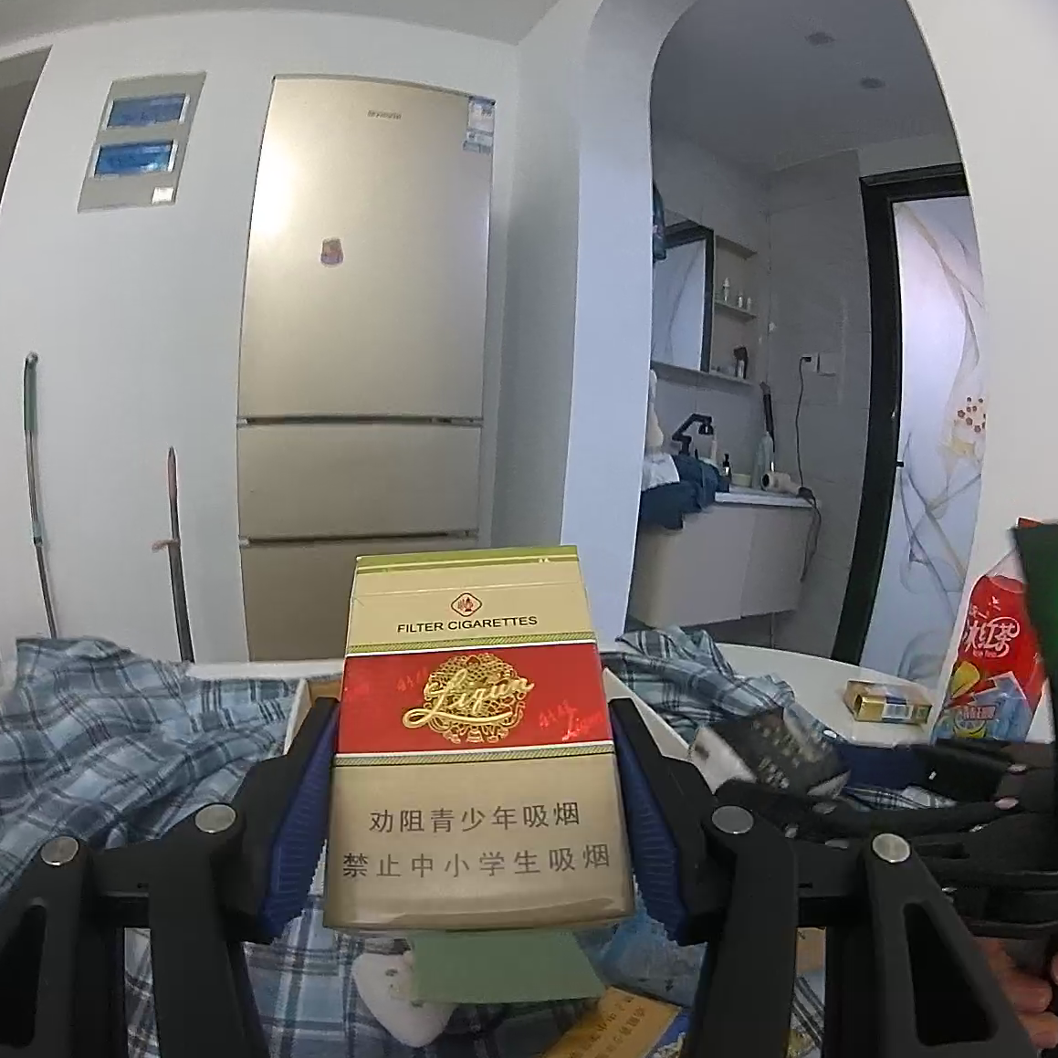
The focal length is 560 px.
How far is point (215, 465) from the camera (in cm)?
148.7
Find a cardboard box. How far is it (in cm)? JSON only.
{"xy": [476, 802], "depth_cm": 9.4}
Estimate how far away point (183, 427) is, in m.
1.43
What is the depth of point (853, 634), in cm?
178.4
